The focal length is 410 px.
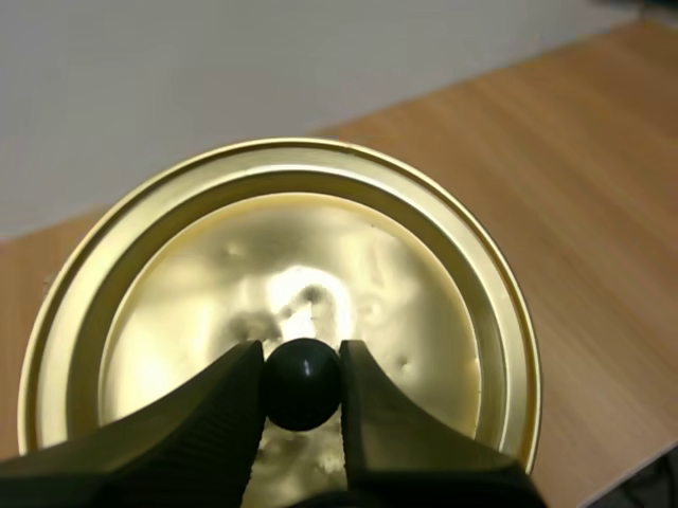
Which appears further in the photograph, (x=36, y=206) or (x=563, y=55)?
(x=563, y=55)

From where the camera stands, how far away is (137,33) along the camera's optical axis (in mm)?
338

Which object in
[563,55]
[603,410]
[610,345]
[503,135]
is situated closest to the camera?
[603,410]

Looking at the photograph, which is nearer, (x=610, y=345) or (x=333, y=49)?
(x=610, y=345)

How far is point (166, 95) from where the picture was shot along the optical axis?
38.9 centimetres

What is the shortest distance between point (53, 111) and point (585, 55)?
0.66 metres

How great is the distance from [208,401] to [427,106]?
51.8cm

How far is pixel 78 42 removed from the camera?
12.78 inches

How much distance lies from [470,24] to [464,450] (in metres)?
0.54

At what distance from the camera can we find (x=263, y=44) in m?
0.39

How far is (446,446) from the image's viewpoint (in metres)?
0.06

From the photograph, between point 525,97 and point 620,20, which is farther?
point 620,20

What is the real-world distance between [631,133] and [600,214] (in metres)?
0.15

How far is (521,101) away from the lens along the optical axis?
1.748 feet

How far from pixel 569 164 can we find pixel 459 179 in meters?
0.13

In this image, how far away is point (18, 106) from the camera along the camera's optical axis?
34.0 centimetres

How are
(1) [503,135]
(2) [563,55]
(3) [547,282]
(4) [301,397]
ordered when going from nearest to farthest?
(4) [301,397]
(3) [547,282]
(1) [503,135]
(2) [563,55]

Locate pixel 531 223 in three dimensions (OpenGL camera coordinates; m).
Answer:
(0.190, 0.030, -0.422)

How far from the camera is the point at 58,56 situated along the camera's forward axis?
0.33m

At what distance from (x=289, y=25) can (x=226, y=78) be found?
8.0 centimetres

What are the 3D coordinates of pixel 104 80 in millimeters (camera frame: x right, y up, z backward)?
(-210, 150, -354)

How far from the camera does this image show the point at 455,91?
1.802 ft

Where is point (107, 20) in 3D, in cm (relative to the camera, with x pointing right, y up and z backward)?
(-18.9, 18.4, -32.2)
